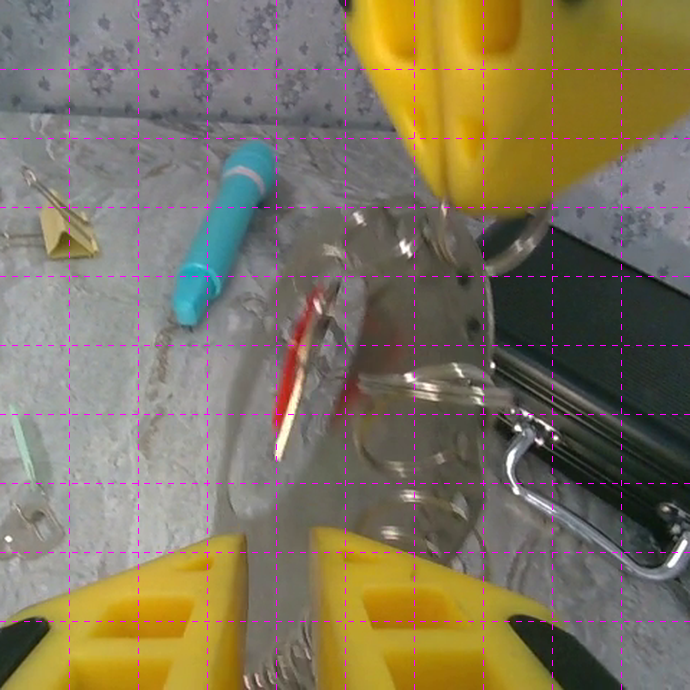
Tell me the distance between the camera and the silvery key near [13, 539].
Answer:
0.244 metres
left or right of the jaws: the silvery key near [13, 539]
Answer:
Left
